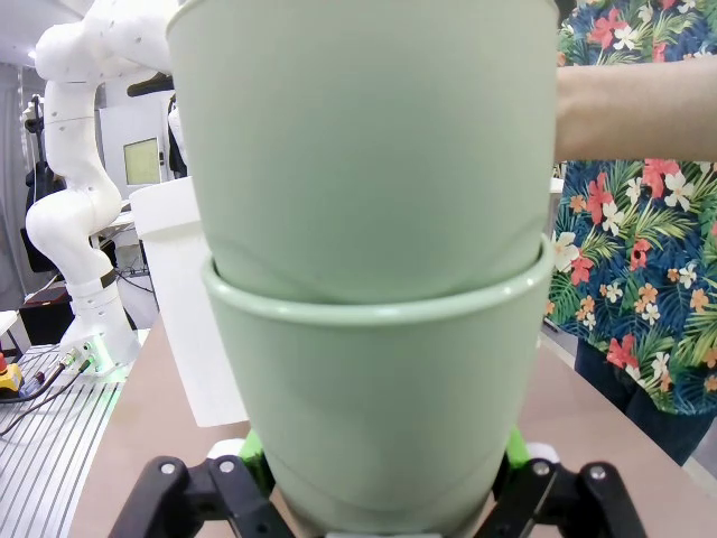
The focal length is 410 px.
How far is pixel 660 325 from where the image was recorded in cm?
36.1

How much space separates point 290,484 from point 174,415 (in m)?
0.44

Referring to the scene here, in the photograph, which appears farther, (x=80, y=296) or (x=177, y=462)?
(x=80, y=296)

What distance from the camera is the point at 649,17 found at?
0.923ft

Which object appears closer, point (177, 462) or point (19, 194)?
point (177, 462)

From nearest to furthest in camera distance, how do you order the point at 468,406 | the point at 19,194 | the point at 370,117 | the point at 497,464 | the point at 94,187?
the point at 370,117 < the point at 468,406 < the point at 497,464 < the point at 94,187 < the point at 19,194

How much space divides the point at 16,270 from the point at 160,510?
3.99 m

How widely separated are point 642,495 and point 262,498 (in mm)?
314

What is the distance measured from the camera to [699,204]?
0.985 feet

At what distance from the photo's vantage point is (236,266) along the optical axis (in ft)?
0.21

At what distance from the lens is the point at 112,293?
0.81 m

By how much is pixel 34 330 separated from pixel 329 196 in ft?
9.51

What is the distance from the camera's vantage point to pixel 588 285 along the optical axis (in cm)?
48.0

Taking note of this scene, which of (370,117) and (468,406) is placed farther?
(468,406)

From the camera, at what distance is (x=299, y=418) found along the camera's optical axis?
71 mm

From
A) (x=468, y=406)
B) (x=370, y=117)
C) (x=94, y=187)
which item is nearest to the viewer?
(x=370, y=117)

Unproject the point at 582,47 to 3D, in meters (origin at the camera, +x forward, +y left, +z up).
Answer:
(0.399, -0.294, 0.298)

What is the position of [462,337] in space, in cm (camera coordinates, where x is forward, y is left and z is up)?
(6.0, -1.7, -0.8)

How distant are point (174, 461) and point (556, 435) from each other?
34.6cm

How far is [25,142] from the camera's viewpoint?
9.256ft

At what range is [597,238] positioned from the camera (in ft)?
1.50

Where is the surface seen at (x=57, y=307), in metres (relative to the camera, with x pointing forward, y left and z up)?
(2.138, 1.874, -0.164)

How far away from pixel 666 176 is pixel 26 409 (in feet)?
4.09
